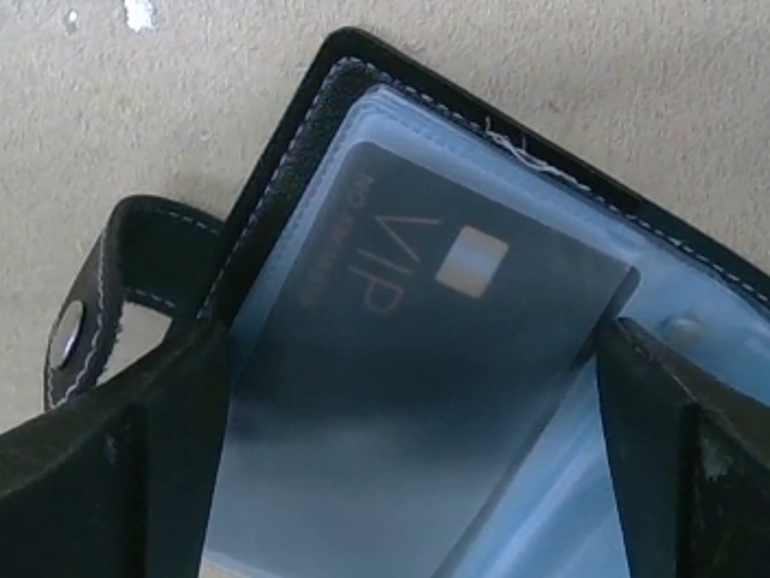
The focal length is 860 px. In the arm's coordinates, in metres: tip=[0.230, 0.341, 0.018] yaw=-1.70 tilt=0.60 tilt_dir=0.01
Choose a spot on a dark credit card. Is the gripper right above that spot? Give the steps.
Dark credit card: at (423, 340)
Where the gripper would land: (414, 339)
Offset right in the picture ≈ 0.002 m
Offset up in the picture ≈ 0.001 m
Picture right, in the arm's axes = (cos(yaw), sin(yaw)) = (cos(-1.70), sin(-1.70)) = (-0.129, -0.992)
Picture up, in the arm's axes = (-sin(yaw), cos(yaw)) = (0.992, -0.129)
Move = offset right × picture right + offset up × picture up = 0.002 × (-0.129, -0.992) + 0.001 × (0.992, -0.129) = (0.001, -0.002) m
Goal = tip + move = (0.230, 0.341) + (0.001, -0.002) = (0.231, 0.339) m
Distance to move = √(0.001² + (-0.002)²) = 0.002 m
Lined up (within 0.02 m)? 0.002 < 0.02, so yes
